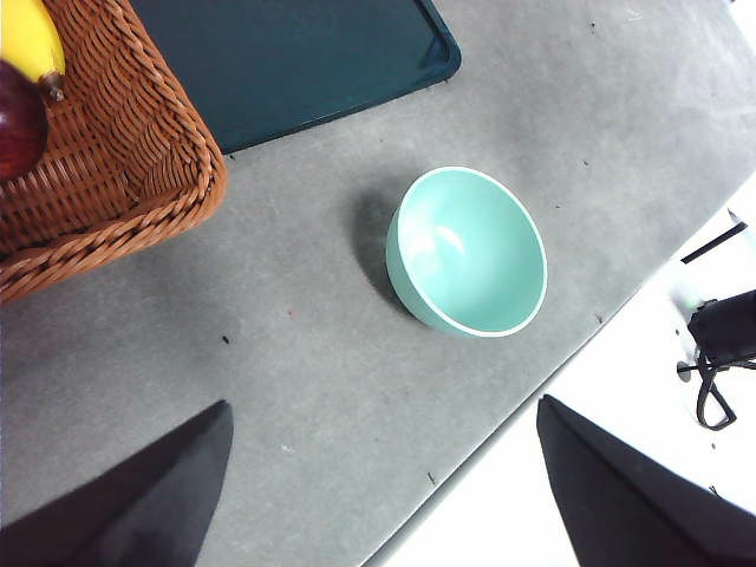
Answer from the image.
Along the approach axis only, how far from the fingertips to the banana located at [30, 40], in m? Leave out the unit.

0.187

In the image, to point at the banana located at [30, 40], up or down for the end effector?

up

Is the basket located at [130, 174] leftwards compared to the claw?

yes

teleop check: sideways distance from claw to the banana located at [30, 40], in m? Leave out the unit. Count right as positive.

-0.178

In the wrist cam, what up/down offset separates the end effector's pointing axis from the basket located at [130, 174], in m? Leave out the unit. Positive means up.

+0.023

